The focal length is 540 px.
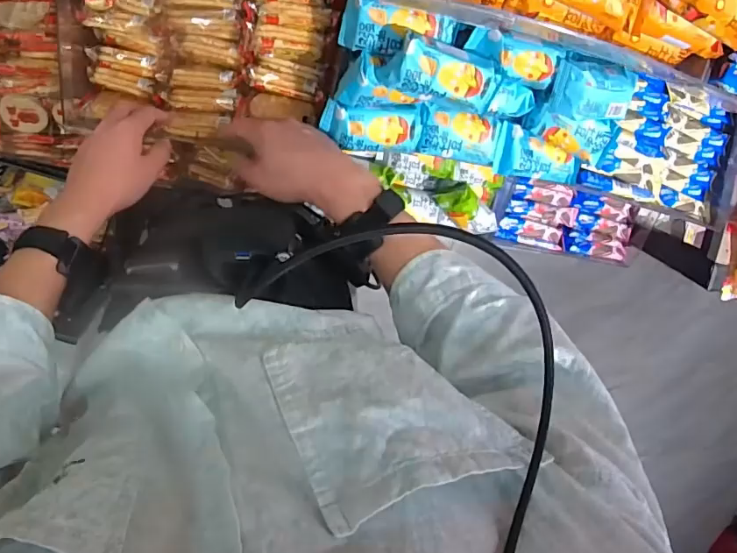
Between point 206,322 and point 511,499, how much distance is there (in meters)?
0.244

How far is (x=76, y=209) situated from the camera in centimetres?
41.5

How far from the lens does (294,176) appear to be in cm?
46.7

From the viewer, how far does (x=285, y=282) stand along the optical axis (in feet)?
1.478

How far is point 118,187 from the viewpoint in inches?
17.36

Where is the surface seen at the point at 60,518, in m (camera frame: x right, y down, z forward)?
(-0.145, 0.133, 0.225)

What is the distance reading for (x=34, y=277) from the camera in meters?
0.369

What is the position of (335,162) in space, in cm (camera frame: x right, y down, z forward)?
(-2.8, -10.1, 47.2)

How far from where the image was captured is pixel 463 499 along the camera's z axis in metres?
0.262

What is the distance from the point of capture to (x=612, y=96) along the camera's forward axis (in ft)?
1.570

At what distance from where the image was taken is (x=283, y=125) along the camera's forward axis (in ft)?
1.631

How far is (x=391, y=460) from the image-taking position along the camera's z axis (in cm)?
26.9

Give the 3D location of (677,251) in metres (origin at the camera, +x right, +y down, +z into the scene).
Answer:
(0.510, -0.016, 0.770)

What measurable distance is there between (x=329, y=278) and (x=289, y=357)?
0.159 metres

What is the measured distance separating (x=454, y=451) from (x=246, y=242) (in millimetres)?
270
